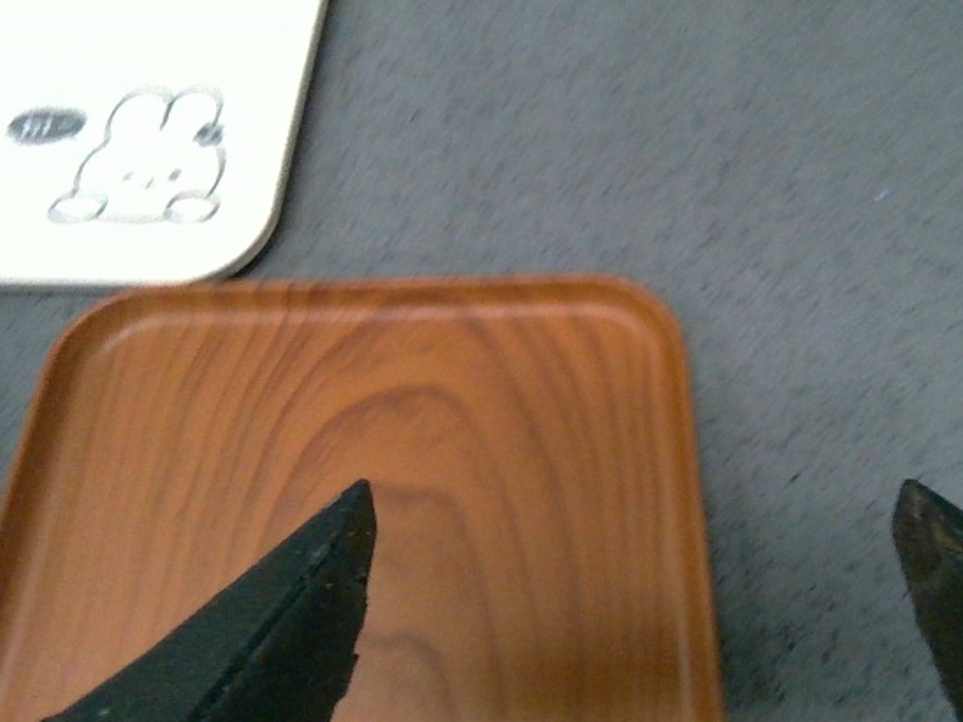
State whether the orange wood-grain tray at (354, 422) appears left or right of the gripper. Tell me briefly.

In this image, the orange wood-grain tray at (354, 422) sits on the gripper's left.

How far is the orange wood-grain tray at (354, 422) from where the picture was taken (mm)? Tell me briefly.

The z-distance from the camera to the orange wood-grain tray at (354, 422) is 236 millimetres.

